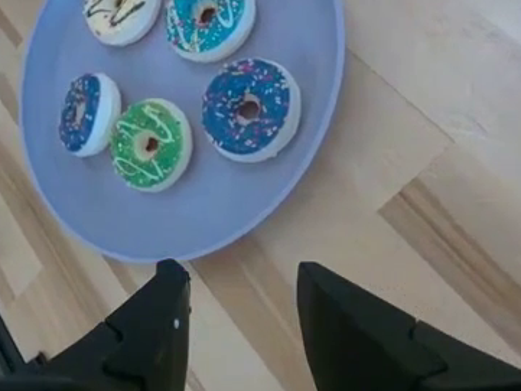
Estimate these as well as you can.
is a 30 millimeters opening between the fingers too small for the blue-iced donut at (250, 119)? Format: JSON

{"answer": true}

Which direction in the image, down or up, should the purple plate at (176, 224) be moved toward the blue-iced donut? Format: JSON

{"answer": "up"}

